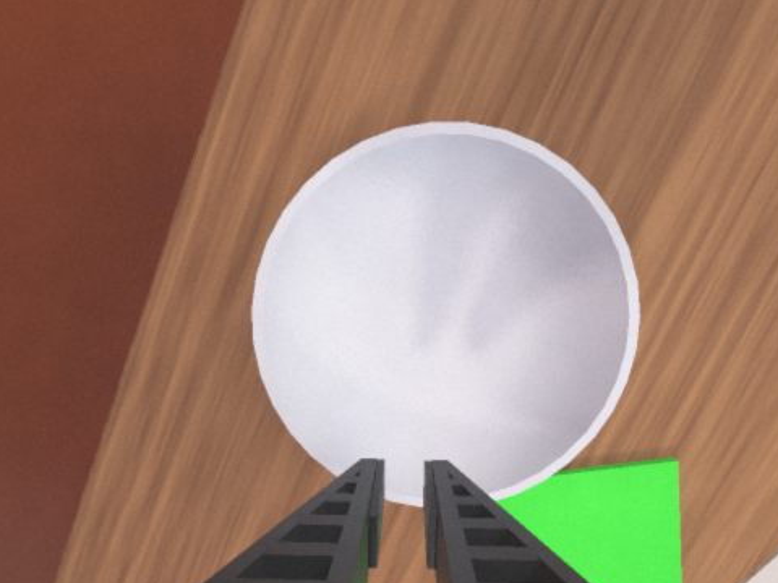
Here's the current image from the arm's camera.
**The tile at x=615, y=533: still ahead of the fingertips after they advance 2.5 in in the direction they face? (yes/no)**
No.

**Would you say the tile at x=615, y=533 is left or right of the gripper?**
Right.

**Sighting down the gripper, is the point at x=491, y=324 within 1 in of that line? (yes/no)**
No.

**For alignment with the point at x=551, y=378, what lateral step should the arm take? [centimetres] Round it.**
5 cm right.

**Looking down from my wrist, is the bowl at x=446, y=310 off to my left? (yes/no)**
No.

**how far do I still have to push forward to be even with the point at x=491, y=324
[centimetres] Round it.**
About 4 cm.

